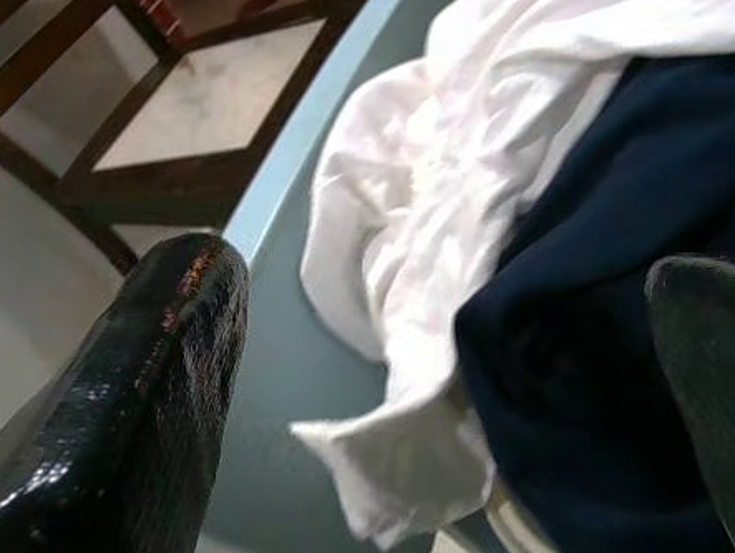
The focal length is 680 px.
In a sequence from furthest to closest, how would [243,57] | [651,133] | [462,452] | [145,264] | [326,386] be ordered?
[243,57], [326,386], [462,452], [651,133], [145,264]

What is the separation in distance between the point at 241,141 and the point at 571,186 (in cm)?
67.8

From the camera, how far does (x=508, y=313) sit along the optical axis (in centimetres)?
20.6

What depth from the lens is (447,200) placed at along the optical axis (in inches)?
11.12

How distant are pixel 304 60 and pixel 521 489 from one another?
0.781 m

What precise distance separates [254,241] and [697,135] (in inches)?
7.57

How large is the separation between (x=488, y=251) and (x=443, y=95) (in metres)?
0.104

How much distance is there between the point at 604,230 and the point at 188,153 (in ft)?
2.492

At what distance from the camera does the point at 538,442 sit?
8.52 inches

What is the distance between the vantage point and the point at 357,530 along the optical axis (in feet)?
0.889

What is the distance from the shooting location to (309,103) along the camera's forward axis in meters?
0.372

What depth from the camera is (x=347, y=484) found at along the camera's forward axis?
0.855 feet

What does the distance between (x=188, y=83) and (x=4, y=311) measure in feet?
1.426

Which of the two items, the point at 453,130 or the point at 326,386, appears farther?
the point at 326,386

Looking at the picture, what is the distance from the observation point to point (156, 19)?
114.4cm

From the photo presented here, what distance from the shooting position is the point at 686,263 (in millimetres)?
93

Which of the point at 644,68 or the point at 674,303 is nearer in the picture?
the point at 674,303

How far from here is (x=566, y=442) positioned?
0.214 meters

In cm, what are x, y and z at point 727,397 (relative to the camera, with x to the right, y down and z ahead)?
(4.4, 1.5, 8.1)

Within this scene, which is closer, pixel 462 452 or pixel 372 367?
pixel 462 452

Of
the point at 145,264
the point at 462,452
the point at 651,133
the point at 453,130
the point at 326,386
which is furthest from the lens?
the point at 326,386

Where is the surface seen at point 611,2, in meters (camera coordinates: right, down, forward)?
(0.080, -0.090, 0.209)

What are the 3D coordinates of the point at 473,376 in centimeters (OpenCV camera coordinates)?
(3.5, 3.2, 21.9)
